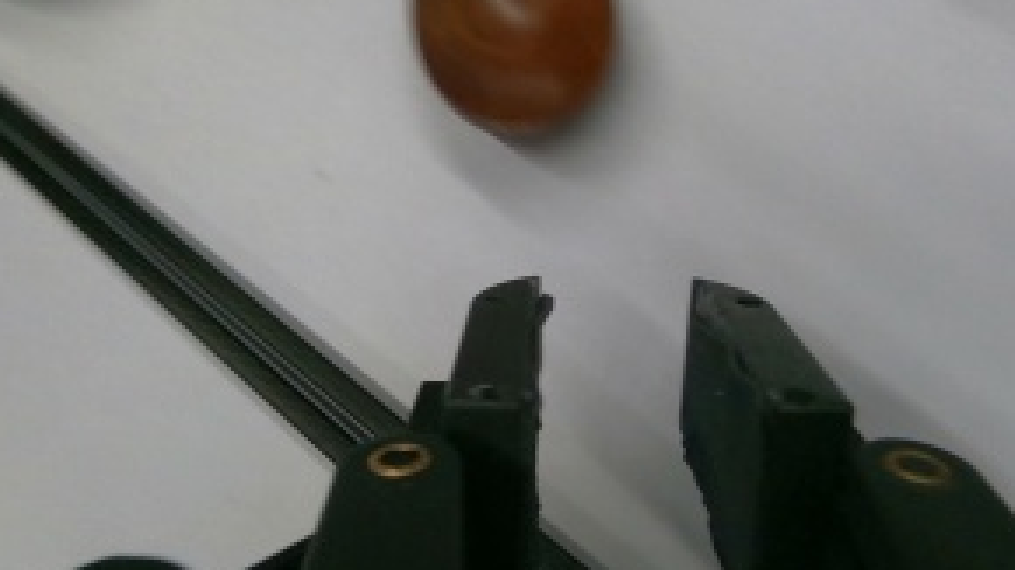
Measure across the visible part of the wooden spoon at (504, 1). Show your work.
Real span ≈ 4.0 cm
Endpoints: (414, 1), (614, 1)
Span in the image = 614 − 414 = 200 px
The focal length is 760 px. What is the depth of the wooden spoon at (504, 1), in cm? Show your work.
Depth = focal length × real span ÷ span in the image = 760 × 4.0 ÷ 200 = 15.2 cm
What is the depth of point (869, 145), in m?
0.143
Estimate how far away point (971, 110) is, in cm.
14.2
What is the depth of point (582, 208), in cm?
14.6
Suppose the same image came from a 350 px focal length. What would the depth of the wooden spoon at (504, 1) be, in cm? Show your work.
Depth = focal length × real span ÷ span in the image = 350 × 4.0 ÷ 200 = 7.0 cm
